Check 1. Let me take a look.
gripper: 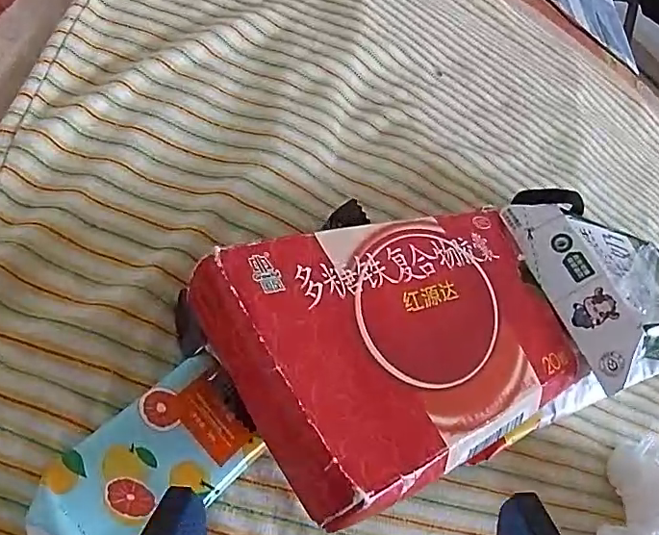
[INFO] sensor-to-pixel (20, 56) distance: 7.6in
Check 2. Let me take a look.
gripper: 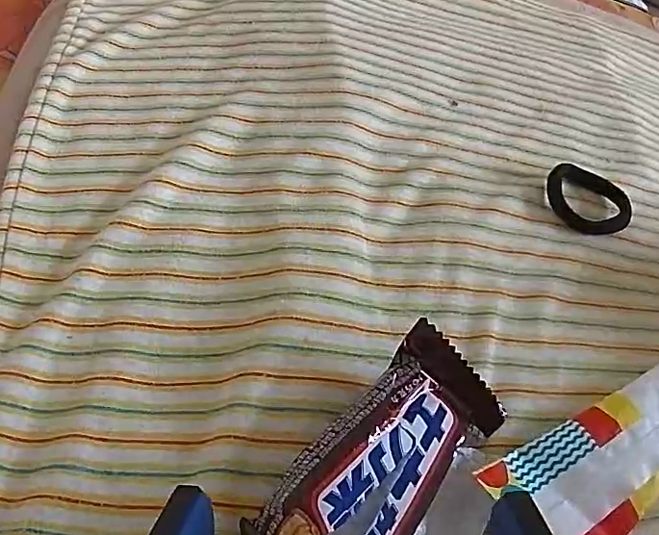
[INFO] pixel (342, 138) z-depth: 8.8in
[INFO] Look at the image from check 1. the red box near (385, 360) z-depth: 6.2in
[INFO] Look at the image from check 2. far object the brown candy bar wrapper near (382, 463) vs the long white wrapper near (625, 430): the long white wrapper
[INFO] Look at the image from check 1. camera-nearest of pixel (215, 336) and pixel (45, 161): pixel (215, 336)
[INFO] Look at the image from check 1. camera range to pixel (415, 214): 9.7in
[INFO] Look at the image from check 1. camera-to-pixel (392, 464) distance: 5.4in
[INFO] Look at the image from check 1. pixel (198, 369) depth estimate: 6.5in
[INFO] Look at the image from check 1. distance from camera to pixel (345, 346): 6.1in
